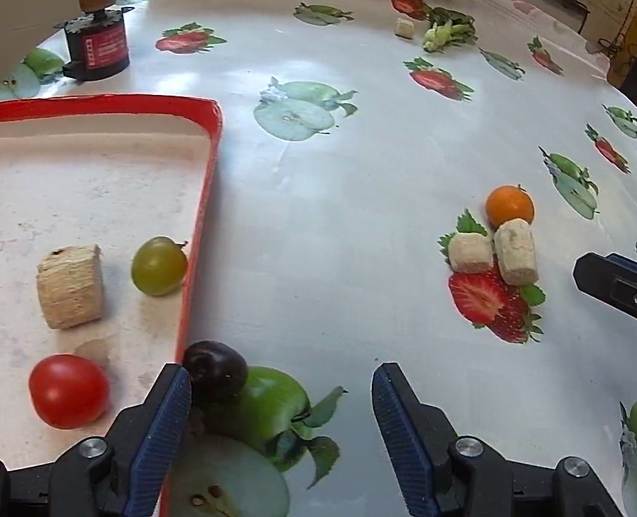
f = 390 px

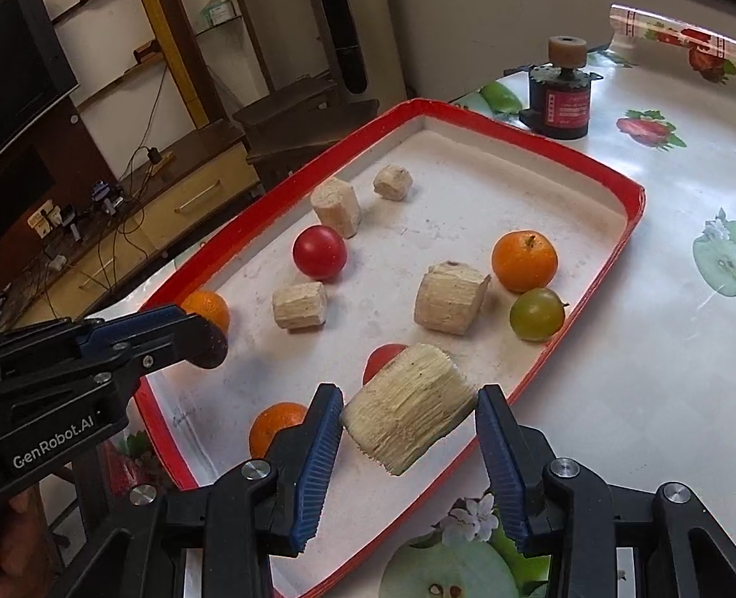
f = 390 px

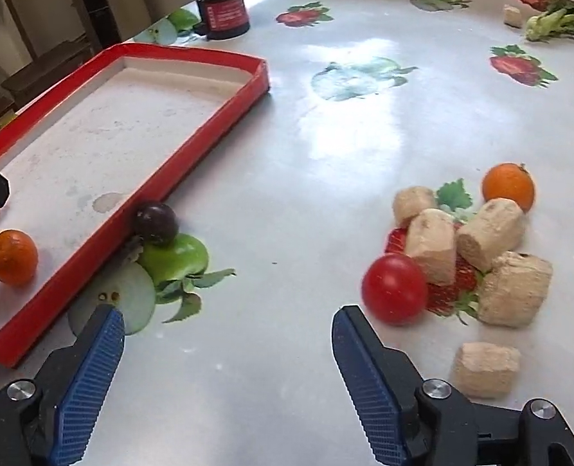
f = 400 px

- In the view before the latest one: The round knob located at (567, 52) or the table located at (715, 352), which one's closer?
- the table
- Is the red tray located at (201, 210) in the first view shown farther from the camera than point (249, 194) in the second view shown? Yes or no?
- no
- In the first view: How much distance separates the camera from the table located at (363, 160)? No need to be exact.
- 10in
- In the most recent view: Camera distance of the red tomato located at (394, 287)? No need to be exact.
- 7in
